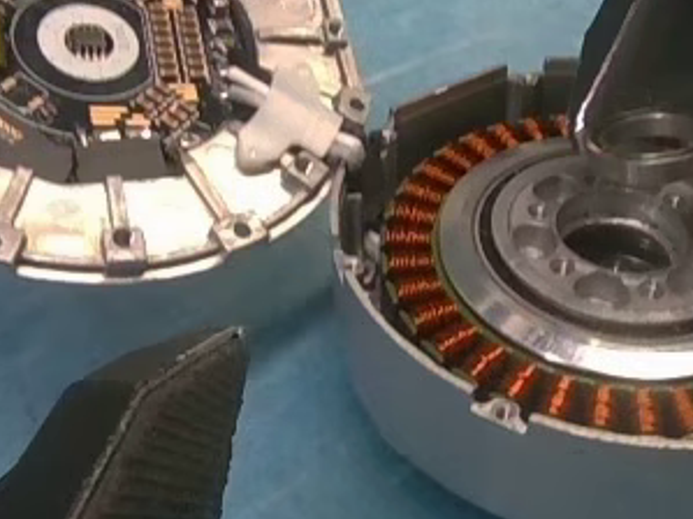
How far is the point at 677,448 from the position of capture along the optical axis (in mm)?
109

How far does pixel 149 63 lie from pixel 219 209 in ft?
0.107

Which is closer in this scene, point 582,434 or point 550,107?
point 582,434

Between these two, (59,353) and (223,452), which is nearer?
(223,452)

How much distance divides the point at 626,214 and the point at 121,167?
83mm

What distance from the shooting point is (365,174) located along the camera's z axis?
158 mm

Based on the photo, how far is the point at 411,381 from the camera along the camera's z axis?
125 mm

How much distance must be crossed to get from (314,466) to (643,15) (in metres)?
0.098

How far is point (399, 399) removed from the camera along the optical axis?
0.425 ft

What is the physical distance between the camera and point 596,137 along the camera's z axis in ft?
0.495

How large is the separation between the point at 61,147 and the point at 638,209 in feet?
0.308

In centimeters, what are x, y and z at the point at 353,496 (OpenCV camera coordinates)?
(0.2, 4.0, 15.3)

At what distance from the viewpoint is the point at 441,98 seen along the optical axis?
6.69 inches

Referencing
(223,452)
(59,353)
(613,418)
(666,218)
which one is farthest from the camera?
(59,353)

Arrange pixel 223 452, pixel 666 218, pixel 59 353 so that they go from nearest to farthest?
pixel 223 452, pixel 666 218, pixel 59 353

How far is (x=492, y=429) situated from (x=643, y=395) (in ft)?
0.079

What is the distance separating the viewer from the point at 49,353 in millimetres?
172

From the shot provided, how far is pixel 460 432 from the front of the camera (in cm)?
12.2

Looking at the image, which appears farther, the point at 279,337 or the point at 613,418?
the point at 279,337

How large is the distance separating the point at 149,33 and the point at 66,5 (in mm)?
14

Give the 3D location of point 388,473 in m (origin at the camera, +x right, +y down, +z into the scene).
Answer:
(0.007, 0.037, 0.154)

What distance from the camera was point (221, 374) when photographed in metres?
0.097

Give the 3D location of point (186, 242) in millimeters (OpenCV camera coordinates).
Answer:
(-23, -2, 140)
